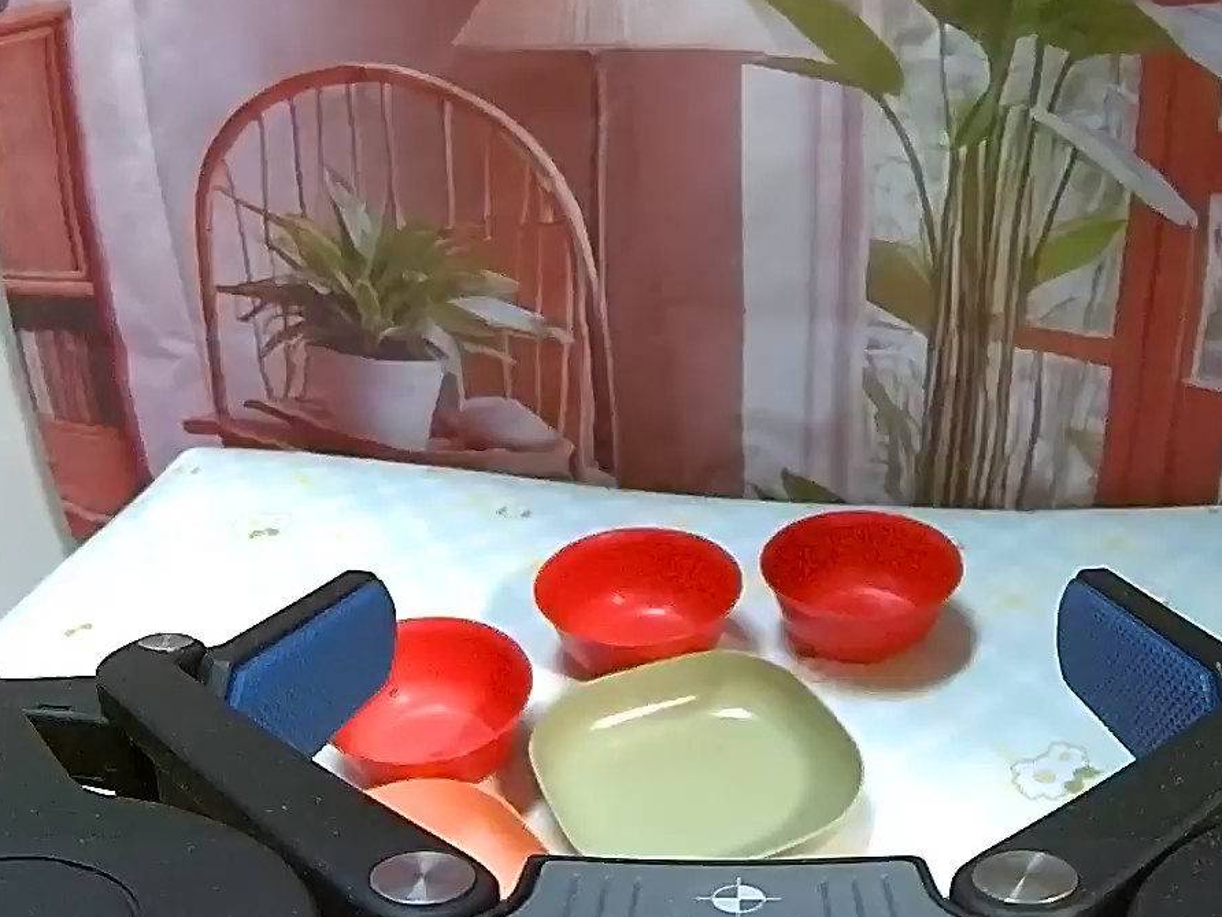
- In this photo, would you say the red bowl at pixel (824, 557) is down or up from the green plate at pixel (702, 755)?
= up
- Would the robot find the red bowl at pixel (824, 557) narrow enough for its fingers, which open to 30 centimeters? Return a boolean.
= true
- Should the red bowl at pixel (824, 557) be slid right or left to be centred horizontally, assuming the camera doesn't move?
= left
